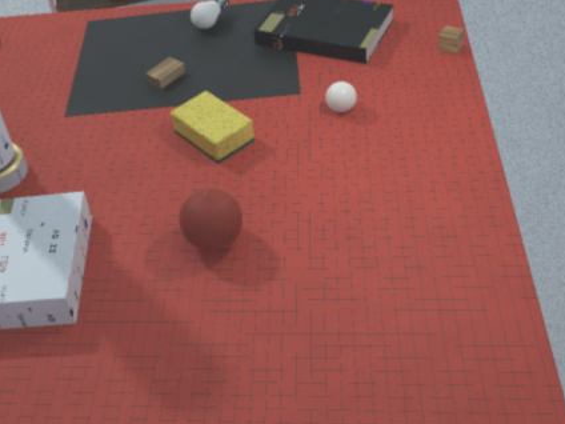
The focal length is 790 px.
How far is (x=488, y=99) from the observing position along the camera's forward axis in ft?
8.308

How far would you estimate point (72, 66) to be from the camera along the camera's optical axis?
4.216 ft

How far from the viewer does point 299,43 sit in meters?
1.245

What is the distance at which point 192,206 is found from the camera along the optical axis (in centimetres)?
93.6

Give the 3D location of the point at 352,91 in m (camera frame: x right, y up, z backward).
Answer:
(0.097, 0.169, -1.121)

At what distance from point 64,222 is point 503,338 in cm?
51.9

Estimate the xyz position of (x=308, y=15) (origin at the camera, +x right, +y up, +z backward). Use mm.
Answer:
(42, 318, -1280)

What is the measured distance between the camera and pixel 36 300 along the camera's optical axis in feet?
2.874

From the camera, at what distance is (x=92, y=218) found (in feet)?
3.379

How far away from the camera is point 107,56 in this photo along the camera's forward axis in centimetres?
129.5

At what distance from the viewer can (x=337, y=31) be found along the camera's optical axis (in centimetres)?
124.0

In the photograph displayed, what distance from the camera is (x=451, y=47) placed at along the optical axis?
3.982ft

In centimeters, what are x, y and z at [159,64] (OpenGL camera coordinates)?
(-19.5, 23.4, -123.5)
